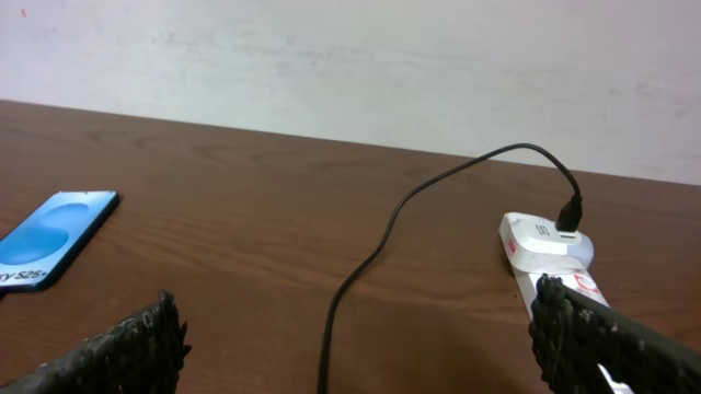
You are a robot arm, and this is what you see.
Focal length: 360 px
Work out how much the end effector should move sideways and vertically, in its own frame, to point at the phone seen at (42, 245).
Move 29.6 cm left and 11.4 cm down.
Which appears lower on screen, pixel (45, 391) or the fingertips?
In the 2D image, pixel (45, 391) appears lower than the fingertips.
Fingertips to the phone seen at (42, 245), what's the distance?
Around 38.3 cm to the phone seen at (42, 245).
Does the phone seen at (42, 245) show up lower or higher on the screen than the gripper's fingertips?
In the shot, the phone seen at (42, 245) appears higher than the gripper's fingertips.
